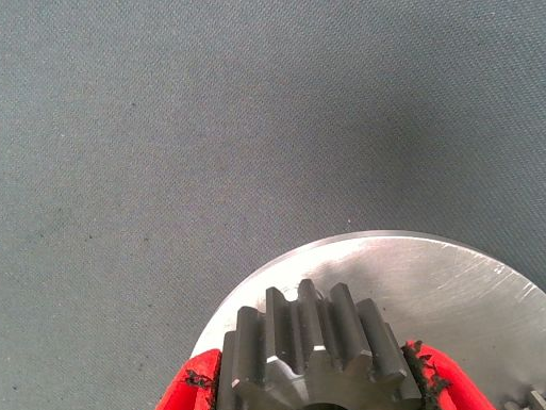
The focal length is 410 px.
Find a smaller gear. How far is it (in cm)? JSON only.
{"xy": [312, 399], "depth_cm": 7.9}
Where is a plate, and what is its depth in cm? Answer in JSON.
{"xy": [465, 288], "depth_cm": 12.5}
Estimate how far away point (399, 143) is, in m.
0.125
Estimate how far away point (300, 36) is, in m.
0.119
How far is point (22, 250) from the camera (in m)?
0.145
